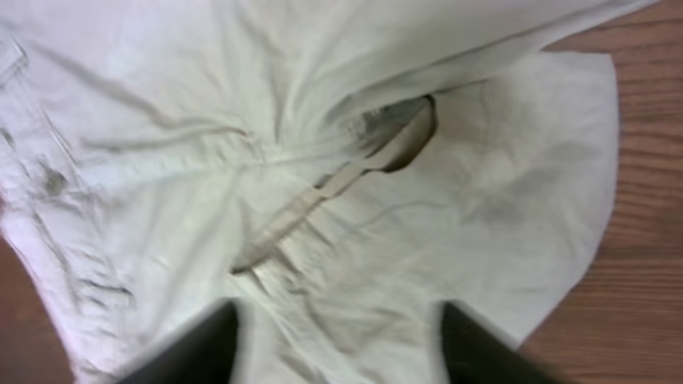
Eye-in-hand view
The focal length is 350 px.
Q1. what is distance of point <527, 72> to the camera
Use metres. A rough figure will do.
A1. 0.18 m.

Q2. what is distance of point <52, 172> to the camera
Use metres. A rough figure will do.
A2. 0.26 m.

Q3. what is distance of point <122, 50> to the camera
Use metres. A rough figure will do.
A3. 0.22 m.

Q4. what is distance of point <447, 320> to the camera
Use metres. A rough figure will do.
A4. 0.09 m.

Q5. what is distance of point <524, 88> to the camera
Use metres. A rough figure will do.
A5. 0.18 m.

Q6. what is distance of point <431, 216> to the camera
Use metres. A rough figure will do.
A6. 0.21 m.

